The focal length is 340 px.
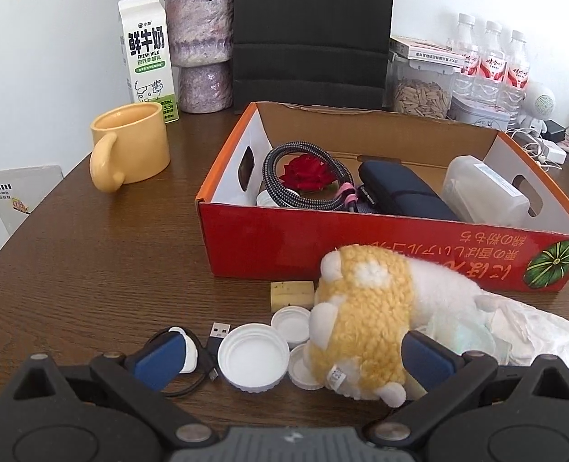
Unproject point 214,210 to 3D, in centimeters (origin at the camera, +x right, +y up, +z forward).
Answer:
(-4.6, 1.3, 21.8)

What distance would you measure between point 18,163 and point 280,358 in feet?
3.502

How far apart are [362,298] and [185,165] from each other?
0.319m

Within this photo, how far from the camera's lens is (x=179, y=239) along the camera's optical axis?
0.989 ft

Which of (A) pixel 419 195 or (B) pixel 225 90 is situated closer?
(A) pixel 419 195

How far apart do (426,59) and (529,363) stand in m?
0.438

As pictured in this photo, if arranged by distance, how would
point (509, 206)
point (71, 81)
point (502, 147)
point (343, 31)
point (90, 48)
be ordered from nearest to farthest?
point (509, 206)
point (502, 147)
point (343, 31)
point (90, 48)
point (71, 81)

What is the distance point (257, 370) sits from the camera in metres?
0.175

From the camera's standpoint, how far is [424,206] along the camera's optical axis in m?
0.271

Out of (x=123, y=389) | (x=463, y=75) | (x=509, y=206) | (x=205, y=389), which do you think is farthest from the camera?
(x=463, y=75)

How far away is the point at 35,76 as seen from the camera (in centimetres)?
63.0

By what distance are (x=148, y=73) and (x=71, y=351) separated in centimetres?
44.6

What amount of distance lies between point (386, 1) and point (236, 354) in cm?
52.1

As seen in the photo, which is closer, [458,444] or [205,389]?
[458,444]

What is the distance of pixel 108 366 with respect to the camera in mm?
81

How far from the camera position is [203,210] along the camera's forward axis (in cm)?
22.0

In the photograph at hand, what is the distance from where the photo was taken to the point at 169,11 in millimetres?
458

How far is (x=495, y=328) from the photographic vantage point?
0.194 m

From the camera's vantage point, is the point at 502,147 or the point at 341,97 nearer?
the point at 502,147

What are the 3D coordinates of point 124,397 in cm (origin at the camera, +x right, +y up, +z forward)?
(-3.9, -3.9, 6.7)

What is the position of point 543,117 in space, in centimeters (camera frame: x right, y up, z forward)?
(54.2, 25.0, 53.1)

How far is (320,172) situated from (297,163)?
0.025m

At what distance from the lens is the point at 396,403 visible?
0.470 feet
